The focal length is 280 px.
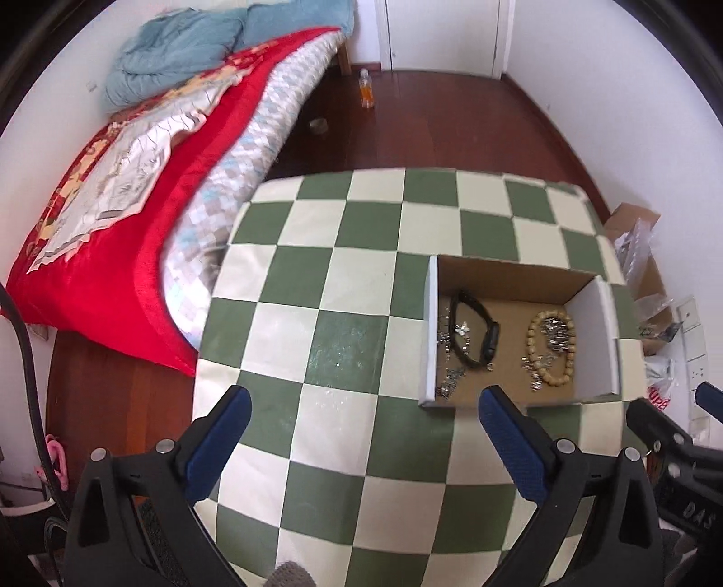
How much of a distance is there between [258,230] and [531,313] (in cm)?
35.6

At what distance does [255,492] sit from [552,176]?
1.432 meters

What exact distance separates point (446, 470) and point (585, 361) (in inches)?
6.96

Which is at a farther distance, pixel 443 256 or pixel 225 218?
pixel 225 218

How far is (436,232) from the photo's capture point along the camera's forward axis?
0.317m

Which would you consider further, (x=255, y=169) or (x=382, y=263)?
(x=255, y=169)

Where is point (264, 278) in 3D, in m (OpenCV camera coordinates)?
(-0.118, -0.033, 0.315)

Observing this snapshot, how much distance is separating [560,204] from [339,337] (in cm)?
37.4

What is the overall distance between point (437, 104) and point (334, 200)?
139.5cm

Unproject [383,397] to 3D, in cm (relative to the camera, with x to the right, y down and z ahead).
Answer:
(1.9, 8.5, 24.9)

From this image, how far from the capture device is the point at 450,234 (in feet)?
1.031

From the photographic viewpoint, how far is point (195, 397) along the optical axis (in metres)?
0.264

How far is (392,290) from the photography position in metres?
0.292

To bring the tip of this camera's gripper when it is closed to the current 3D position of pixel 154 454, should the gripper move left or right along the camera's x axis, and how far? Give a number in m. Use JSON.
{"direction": "left", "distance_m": 0.063}

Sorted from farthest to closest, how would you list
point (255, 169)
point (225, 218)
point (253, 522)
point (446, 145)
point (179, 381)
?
point (446, 145)
point (179, 381)
point (255, 169)
point (225, 218)
point (253, 522)

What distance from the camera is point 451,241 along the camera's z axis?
31.0 cm

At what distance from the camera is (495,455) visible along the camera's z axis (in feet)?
0.700

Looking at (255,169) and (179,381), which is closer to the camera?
(255,169)

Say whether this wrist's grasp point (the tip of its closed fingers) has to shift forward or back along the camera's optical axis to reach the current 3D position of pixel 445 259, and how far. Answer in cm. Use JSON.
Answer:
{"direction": "forward", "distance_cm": 9.4}

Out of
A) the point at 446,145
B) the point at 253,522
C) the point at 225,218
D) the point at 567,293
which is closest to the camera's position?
the point at 253,522

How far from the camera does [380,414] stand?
24.4cm

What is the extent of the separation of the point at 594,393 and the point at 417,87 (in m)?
1.863

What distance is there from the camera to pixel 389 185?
1.168ft

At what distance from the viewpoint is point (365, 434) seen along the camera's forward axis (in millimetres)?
237

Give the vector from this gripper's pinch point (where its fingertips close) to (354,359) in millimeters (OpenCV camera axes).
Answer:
(-9, 17, 137)

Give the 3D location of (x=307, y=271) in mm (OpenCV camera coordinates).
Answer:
(-64, -41, 313)

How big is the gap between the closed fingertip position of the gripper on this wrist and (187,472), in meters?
0.090
